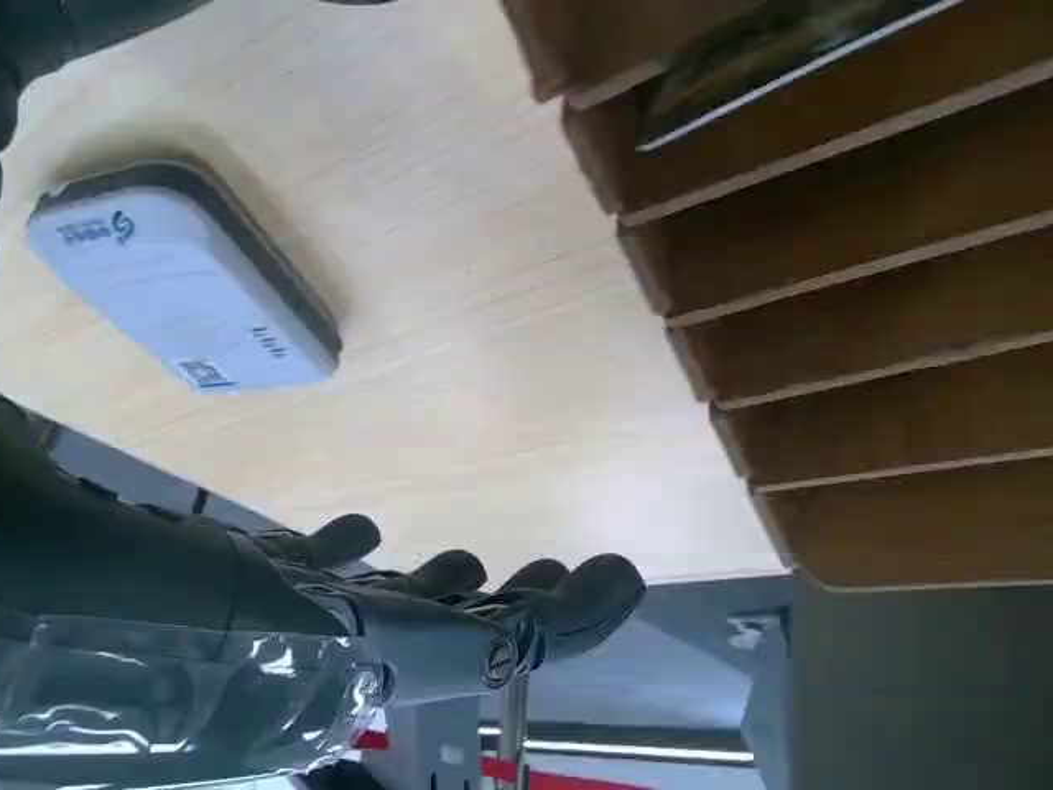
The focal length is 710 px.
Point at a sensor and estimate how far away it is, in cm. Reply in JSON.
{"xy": [178, 272], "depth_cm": 30.7}
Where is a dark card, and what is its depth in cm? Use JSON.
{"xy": [772, 50], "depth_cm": 10.4}
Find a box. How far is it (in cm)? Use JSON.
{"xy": [951, 297], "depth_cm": 15.7}
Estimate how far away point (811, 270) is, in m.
0.152
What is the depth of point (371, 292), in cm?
34.4
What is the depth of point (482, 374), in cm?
39.1
